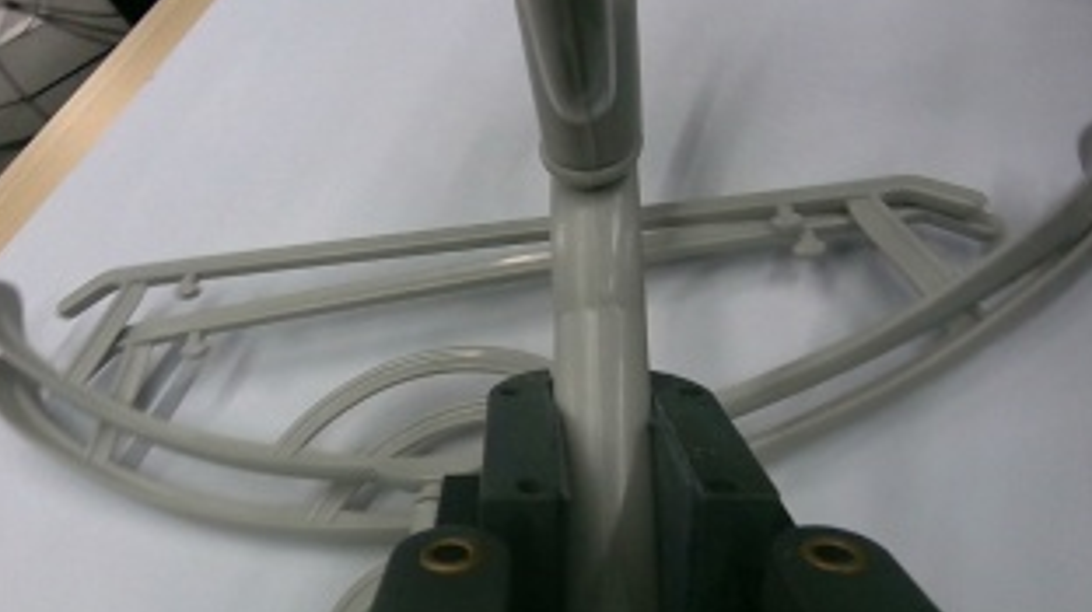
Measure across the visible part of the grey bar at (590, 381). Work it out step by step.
Physical size ≈ 1.3 cm
Edge pixels: (553, 383), (648, 378)
Size in the image = √((648 − 553)² + (383 − 378)²) = 95 px
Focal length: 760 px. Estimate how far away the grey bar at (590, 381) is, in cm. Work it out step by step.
Distance = focal length × physical size ÷ size in the image = 760 × 1.3 ÷ 95 = 10.4 cm
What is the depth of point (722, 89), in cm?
33.0
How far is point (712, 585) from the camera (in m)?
0.08
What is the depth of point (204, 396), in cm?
30.8
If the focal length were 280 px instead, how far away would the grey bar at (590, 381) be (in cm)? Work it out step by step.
Distance = focal length × physical size ÷ size in the image = 280 × 1.3 ÷ 95 = 3.8 cm
